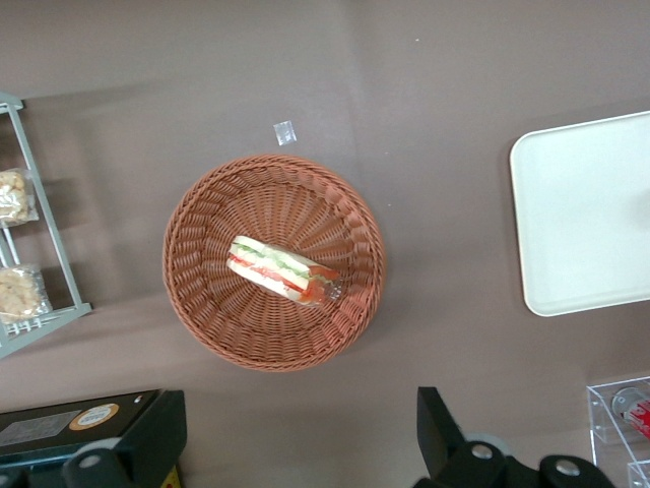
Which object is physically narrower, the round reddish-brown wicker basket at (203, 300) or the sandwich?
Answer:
sandwich
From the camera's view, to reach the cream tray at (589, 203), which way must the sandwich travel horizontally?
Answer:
right
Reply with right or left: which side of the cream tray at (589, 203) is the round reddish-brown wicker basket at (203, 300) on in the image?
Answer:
left
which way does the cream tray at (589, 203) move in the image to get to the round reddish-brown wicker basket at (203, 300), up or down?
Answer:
down
